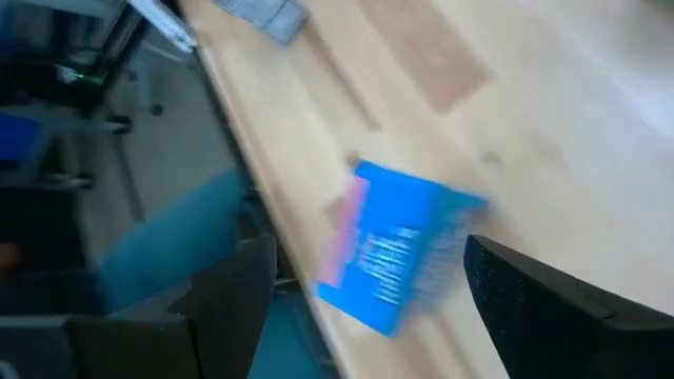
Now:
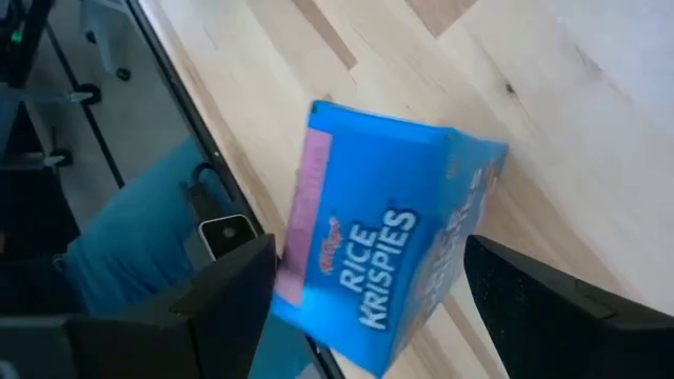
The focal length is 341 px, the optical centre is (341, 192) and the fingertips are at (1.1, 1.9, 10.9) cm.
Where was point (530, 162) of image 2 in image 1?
[505, 212]
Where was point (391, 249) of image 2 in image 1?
[404, 252]
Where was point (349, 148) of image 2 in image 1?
[380, 190]
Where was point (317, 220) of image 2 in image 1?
[356, 232]
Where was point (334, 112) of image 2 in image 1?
[373, 168]
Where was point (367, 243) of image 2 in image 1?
[387, 247]
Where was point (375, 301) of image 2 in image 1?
[391, 285]
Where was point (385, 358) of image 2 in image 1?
[394, 324]
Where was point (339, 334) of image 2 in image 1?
[367, 307]
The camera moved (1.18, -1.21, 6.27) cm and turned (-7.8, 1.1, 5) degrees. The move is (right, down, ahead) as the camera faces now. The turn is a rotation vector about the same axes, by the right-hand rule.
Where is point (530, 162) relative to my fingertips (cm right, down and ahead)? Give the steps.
Match in image 1: (505, 212)
Lens distortion: small
With the camera's turn undone = (505, 212) rotated by (7.8, -1.1, -5) degrees = (497, 152)
Disparity in x = 497 - 530 = -33 px
Pixels from centre = 497 - 341 = 156 px
Depth = (focal length * move right - pixels from centre * move ahead) / disparity = (341 * 1.18 - 156 * 6.27) / (-33) = (402.38 - 978.12) / (-33) = -575.74 / (-33) = 17.4 cm
Right of the camera = (x - centre x) * depth / focal length = (530 - 341) * 17.4 / 341 = 9.6 cm
Down from the camera = (y - centre y) * depth / focal length = (162 - 192) * 17.4 / 341 = -1.5 cm
Offset = (right, down, depth) - fingertips = (9.6, -1.5, 17.4) - (1.1, 1.9, 10.9) = (8.5, -3.4, 6.5) cm
If I closed now, would that point be between the fingertips? no
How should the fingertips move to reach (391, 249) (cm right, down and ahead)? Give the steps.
Match in image 1: (404, 252)
Lens distortion: small
With the camera's turn undone = (404, 252) rotated by (7.8, -1.1, -5) degrees = (399, 200)
Disparity in y = 200 - 249 = -49 px
Pixels from centre = 200 - 192 = 8 px
Depth = (focal length * move down - pixels from centre * move ahead) / disparity = (341 * (-1.21) - 8 * 6.27) / (-49) = (-412.61 - 50.16) / (-49) = -462.77 / (-49) = 9.4 cm
Right of the camera = (x - centre x) * depth / focal length = (391 - 341) * 9.4 / 341 = 1.4 cm
Down from the camera = (y - centre y) * depth / focal length = (249 - 192) * 9.4 / 341 = 1.6 cm
Offset = (right, down, depth) - fingertips = (1.4, 1.6, 9.4) - (1.1, 1.9, 10.9) = (0.3, -0.3, -1.5) cm
If I closed now, would that point be between the fingertips? yes
